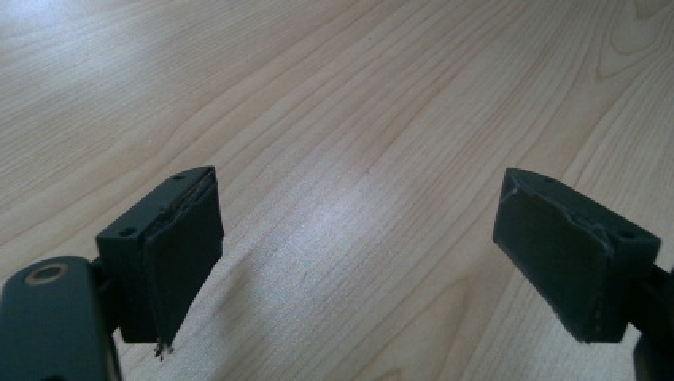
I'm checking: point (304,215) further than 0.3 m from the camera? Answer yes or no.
No
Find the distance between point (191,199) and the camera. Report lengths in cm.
Around 8.2 cm
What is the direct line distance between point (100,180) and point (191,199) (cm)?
Around 7.9 cm
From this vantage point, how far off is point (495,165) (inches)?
Around 5.8 in
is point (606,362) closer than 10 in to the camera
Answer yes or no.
Yes
